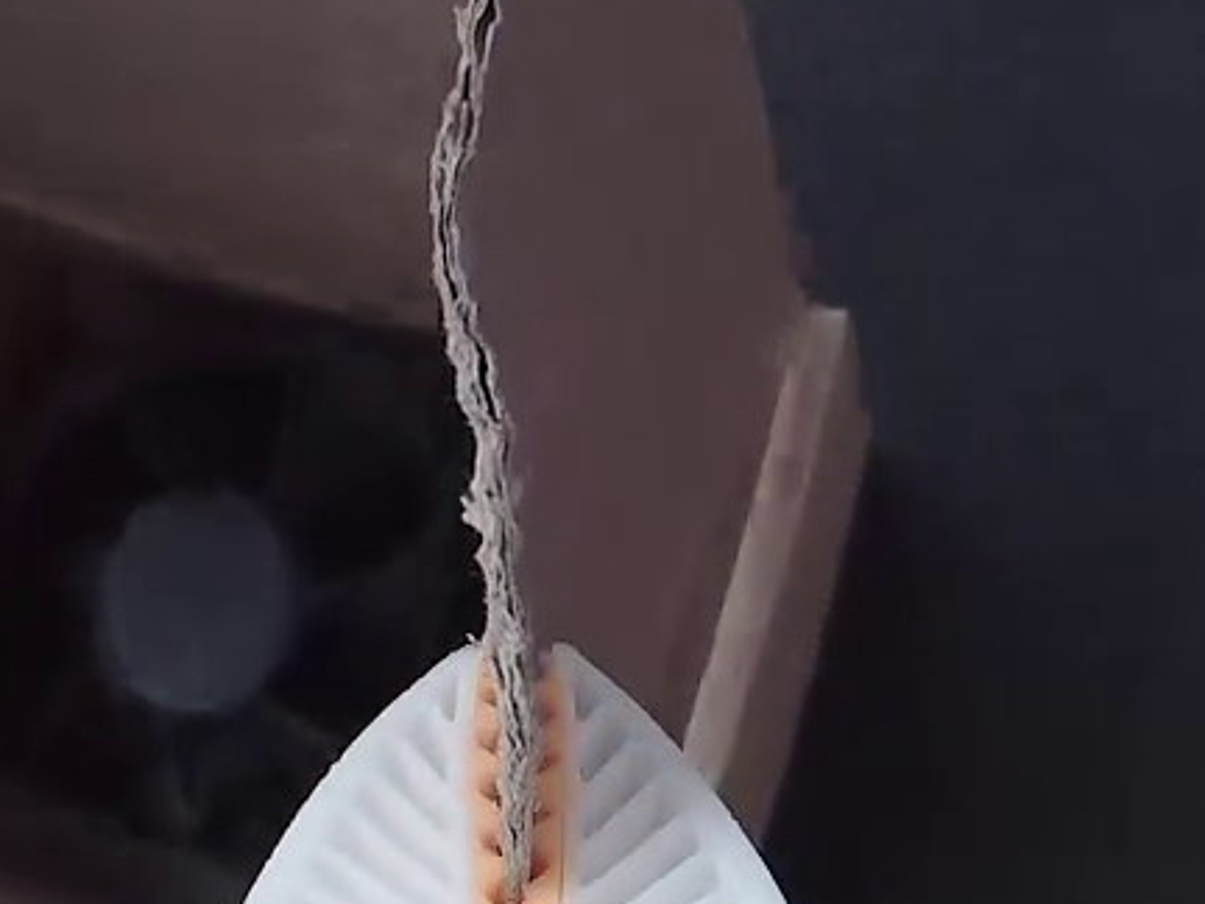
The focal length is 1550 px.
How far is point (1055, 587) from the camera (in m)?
0.258
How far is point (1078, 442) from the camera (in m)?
0.262
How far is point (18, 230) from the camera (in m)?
0.273
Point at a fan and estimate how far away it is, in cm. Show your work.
Pixel: (191, 592)
Endpoints: (224, 368), (259, 857)
Apparent size = sqrt((259 - 224)**2 + (857 - 368)**2) = 490 px
Real size ~ 8.9 cm
Depth = focal length * real size / apparent size = 1550 * 8.9 / 490 = 28.2 cm
